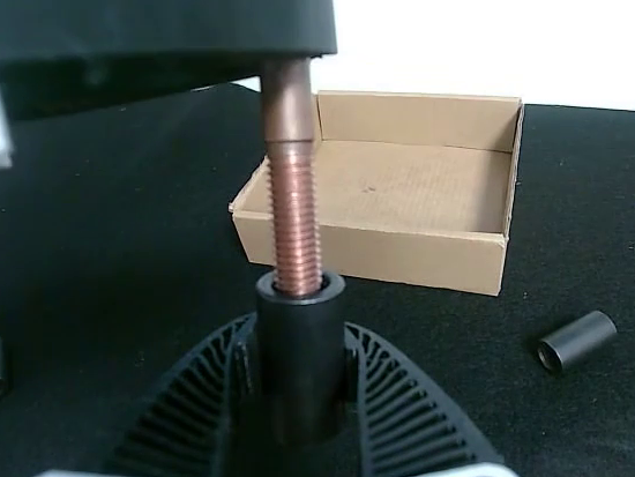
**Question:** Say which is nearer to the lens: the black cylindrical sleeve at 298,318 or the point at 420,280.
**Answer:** The black cylindrical sleeve at 298,318.

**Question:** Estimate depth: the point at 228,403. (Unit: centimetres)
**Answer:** Around 9.9 cm.

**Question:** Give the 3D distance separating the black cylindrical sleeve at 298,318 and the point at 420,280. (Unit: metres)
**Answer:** Around 0.193 m.

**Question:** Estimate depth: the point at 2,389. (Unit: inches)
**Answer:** Around 10.8 in.

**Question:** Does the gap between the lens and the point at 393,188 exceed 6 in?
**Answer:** Yes.

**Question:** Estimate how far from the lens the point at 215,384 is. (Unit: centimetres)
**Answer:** Around 10.4 cm.

